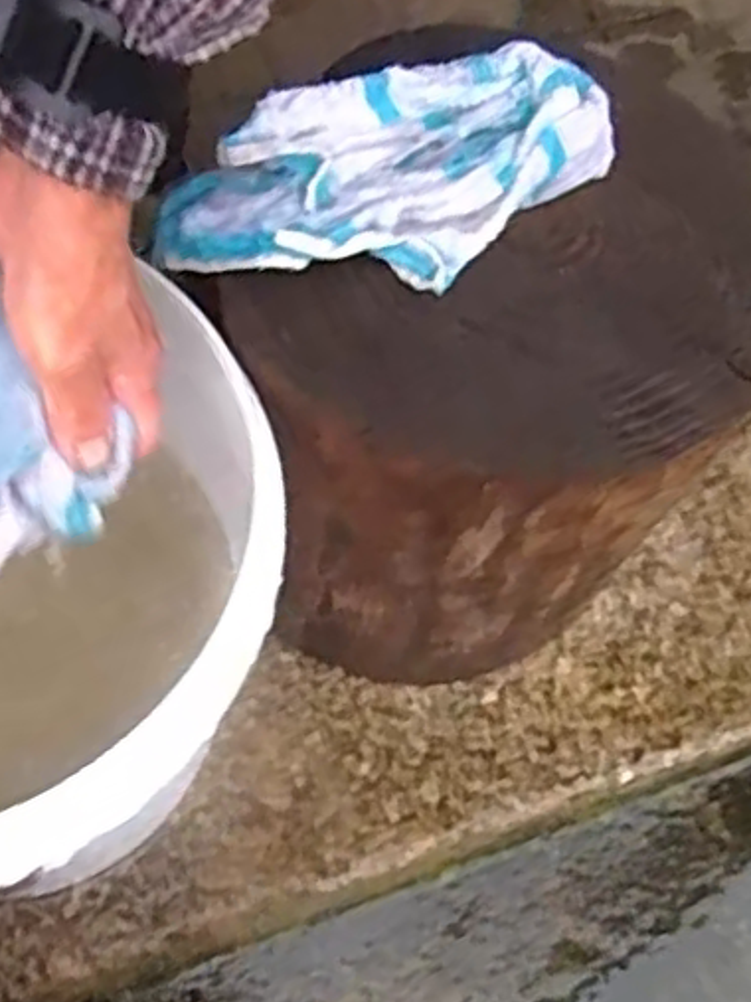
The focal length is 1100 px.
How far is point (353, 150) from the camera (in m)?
0.448
